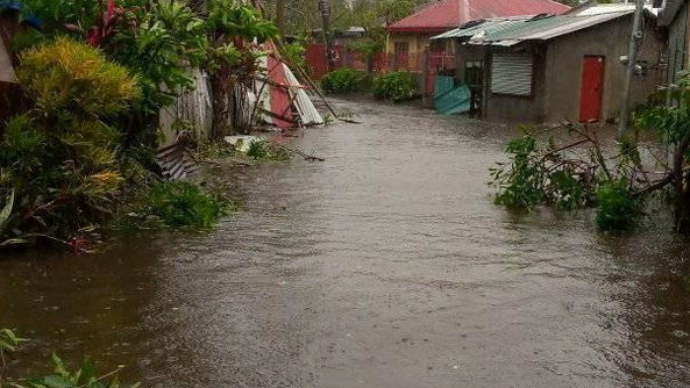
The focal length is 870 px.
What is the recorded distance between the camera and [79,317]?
5.78 metres

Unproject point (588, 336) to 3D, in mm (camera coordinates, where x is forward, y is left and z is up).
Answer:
(5558, -1568, -920)

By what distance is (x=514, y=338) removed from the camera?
5.48m

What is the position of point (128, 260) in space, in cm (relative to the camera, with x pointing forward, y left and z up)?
(733, 180, -56)

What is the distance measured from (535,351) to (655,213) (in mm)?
5174

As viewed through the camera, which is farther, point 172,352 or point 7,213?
point 7,213

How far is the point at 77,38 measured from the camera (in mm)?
8424

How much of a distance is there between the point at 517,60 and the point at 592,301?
20.2 metres

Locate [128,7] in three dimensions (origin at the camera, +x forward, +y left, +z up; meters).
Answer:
(8.52, 2.09, 1.81)

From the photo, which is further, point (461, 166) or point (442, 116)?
point (442, 116)

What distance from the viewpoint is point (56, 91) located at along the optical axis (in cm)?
738

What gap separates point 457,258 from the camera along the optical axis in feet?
25.2

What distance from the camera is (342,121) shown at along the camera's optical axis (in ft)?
77.1

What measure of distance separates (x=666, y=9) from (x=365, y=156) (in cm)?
854

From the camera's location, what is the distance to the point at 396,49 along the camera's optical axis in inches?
1522

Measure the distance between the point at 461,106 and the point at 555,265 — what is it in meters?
22.3

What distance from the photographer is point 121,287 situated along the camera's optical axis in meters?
6.56

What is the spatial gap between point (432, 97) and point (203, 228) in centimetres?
2502

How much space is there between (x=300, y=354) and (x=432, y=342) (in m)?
0.83

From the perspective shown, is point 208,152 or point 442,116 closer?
point 208,152

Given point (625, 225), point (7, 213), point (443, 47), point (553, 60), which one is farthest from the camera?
point (443, 47)

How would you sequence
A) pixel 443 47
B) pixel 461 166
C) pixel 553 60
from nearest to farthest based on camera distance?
pixel 461 166 < pixel 553 60 < pixel 443 47

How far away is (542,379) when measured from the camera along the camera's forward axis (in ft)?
15.7
